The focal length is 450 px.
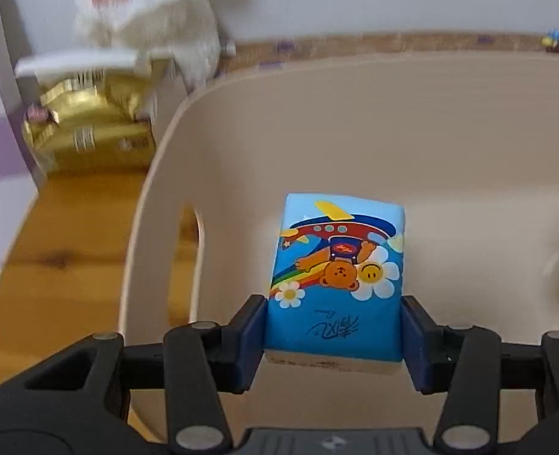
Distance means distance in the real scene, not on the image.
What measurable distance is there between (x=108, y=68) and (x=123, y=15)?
63 mm

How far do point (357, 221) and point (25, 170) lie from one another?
544 millimetres

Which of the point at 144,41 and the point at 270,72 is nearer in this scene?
the point at 270,72

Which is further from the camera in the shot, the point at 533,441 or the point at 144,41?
the point at 144,41

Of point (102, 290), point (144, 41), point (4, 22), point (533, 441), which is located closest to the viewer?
point (533, 441)

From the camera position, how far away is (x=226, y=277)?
25.9 cm

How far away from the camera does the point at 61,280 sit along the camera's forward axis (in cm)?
31.5

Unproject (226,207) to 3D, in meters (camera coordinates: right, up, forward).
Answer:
(-0.032, 0.012, 0.274)

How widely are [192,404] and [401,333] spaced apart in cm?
8.4

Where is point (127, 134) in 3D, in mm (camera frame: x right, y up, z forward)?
(-129, 76, 360)

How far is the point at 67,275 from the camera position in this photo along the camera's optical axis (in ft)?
1.046

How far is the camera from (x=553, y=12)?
474mm

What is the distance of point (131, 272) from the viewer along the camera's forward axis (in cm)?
15.3

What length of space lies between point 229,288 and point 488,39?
0.458 metres

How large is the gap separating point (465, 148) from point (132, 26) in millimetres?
314

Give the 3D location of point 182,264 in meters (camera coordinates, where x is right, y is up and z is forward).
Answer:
(-0.068, -0.026, 0.312)

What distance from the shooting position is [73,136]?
0.367m

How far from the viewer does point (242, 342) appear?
0.114 m

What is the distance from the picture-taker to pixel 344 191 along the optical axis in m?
0.301

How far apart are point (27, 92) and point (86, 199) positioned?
30.2 centimetres

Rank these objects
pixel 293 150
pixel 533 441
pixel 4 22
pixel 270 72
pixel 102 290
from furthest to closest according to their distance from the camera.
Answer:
pixel 4 22
pixel 102 290
pixel 293 150
pixel 270 72
pixel 533 441

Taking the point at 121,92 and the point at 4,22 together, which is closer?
the point at 121,92

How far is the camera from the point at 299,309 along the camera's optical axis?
145 millimetres
